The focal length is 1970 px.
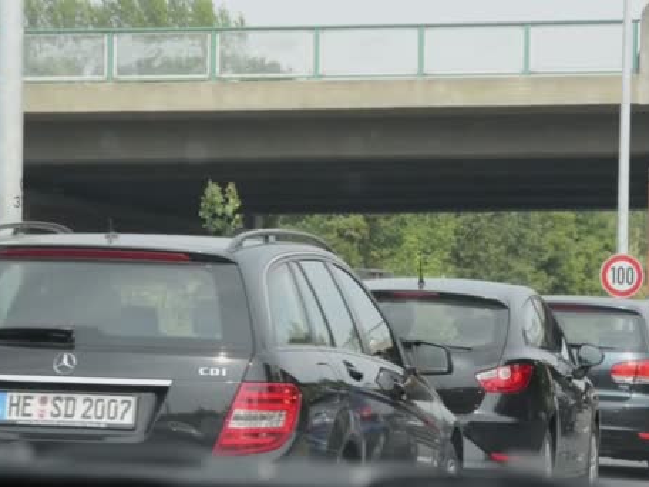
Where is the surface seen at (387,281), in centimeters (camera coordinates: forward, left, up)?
(1219, -39, -23)

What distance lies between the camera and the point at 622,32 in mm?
36059

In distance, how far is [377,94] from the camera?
36.7 meters

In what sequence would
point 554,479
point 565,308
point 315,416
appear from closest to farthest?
point 554,479, point 315,416, point 565,308

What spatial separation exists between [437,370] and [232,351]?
253 cm

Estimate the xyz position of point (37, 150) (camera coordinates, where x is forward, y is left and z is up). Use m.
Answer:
(39.72, 5.78, 1.88)

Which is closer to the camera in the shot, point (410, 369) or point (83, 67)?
point (410, 369)

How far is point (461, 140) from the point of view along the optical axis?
38.2m

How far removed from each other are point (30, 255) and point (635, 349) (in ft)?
31.0

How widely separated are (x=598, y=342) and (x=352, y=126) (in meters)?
22.9

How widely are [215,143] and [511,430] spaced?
92.7 feet

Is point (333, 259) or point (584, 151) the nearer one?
point (333, 259)

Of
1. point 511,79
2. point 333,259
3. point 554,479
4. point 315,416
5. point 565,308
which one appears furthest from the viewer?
point 511,79

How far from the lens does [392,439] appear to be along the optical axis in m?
7.77

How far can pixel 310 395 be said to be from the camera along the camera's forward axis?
6895 mm

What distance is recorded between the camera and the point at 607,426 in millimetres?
15748

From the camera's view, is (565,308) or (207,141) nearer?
(565,308)

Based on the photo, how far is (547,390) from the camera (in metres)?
11.7

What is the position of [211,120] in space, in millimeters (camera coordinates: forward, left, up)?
(38877, 2233, 2430)

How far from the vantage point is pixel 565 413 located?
40.0 ft

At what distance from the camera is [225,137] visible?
3900cm

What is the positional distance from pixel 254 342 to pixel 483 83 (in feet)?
97.5

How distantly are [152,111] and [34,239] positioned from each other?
1204 inches
